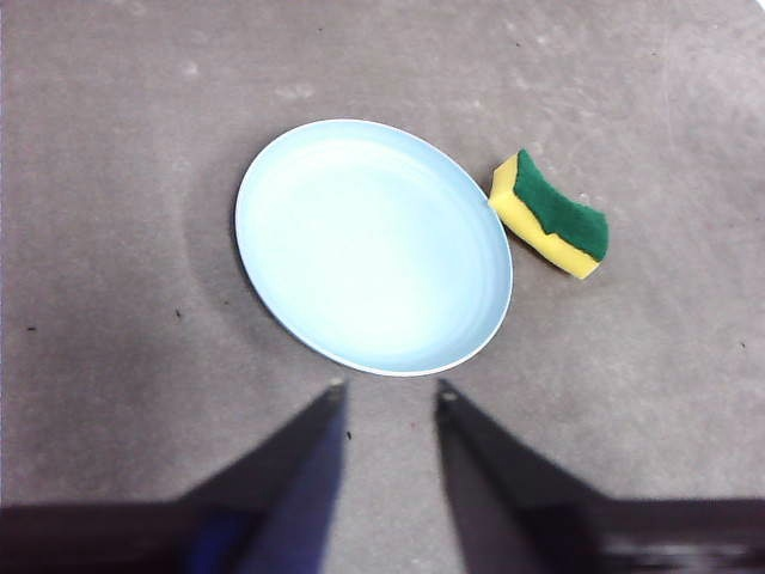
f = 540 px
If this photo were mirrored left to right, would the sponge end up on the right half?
no
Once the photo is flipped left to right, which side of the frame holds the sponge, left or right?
left
